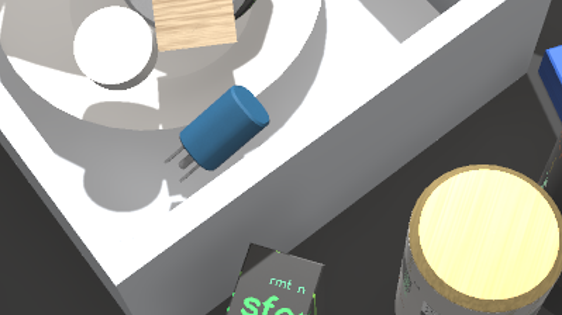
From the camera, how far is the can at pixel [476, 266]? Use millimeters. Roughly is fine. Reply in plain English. The camera sees the can at pixel [476, 266] at a depth of 485 millimetres.
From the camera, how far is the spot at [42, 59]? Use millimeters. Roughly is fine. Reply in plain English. The camera sees the spot at [42, 59] at a depth of 645 millimetres.
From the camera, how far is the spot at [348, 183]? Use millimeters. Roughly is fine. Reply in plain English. The camera sees the spot at [348, 183] at a depth of 595 millimetres.
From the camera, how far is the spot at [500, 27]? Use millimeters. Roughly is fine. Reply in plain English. The camera sees the spot at [500, 27] at a depth of 563 millimetres.
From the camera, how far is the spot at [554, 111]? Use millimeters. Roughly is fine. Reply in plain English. The camera sees the spot at [554, 111] at a depth of 645 millimetres.
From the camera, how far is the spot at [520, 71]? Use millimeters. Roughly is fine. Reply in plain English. The camera sees the spot at [520, 71] at a depth of 644 millimetres.
